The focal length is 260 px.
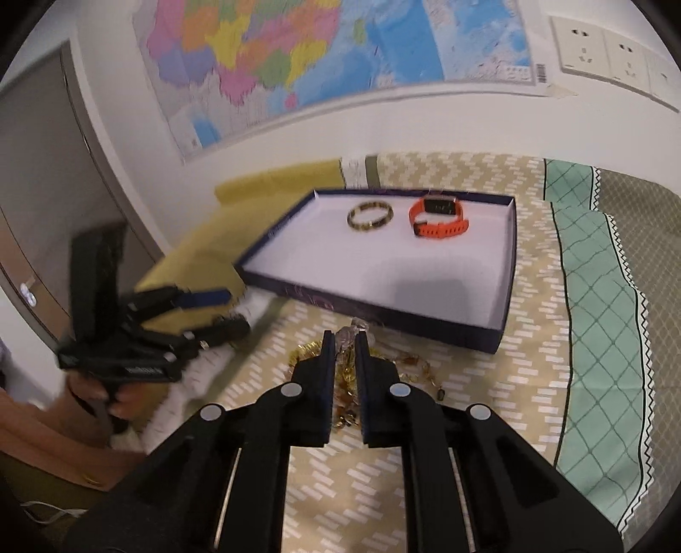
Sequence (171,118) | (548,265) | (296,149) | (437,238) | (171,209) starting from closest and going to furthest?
1. (548,265)
2. (437,238)
3. (296,149)
4. (171,118)
5. (171,209)

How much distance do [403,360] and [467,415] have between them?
0.421ft

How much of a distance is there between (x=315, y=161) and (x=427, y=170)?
0.226 meters

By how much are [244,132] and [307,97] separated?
0.201 m

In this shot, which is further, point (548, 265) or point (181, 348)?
point (548, 265)

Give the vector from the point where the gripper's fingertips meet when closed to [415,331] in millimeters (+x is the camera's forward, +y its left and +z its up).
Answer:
(65, -55, -8)

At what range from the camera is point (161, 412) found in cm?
20.2

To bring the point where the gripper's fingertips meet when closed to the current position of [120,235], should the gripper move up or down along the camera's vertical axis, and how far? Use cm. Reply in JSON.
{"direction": "up", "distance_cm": 6.9}

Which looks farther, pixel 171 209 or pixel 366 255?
pixel 171 209

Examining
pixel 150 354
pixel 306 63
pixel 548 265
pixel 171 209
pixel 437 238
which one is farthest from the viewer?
pixel 171 209

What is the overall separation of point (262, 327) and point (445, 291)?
184 mm

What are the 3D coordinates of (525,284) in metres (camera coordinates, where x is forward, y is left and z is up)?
(0.197, -0.166, -0.010)

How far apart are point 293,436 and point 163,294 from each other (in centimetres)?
22.3

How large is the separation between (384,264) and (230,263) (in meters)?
0.241

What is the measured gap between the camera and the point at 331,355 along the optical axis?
10.4cm

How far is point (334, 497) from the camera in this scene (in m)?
0.124

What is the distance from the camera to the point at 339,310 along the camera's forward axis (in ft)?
0.773

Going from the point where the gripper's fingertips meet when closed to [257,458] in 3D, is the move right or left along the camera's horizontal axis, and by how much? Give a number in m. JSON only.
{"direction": "left", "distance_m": 0.022}

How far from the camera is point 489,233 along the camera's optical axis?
0.255 meters

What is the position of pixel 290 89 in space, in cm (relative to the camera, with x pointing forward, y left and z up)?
(38.5, 9.6, 33.7)

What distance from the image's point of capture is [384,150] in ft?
1.329

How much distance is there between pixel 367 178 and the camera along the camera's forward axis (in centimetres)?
43.0

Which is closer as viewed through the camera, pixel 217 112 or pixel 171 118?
pixel 217 112

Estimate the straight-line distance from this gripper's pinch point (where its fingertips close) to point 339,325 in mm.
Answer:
104

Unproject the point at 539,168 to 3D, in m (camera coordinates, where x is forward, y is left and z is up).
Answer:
(0.273, -0.279, 0.149)

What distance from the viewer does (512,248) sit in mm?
209

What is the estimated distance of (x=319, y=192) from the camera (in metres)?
0.400
